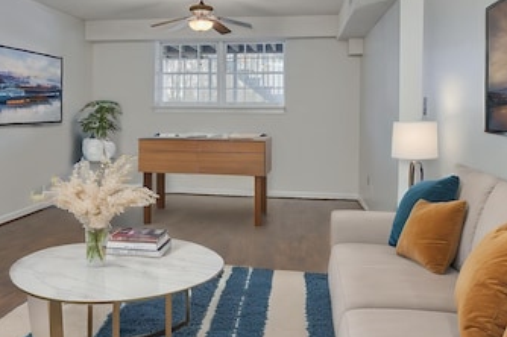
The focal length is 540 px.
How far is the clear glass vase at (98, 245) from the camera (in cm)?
246.3
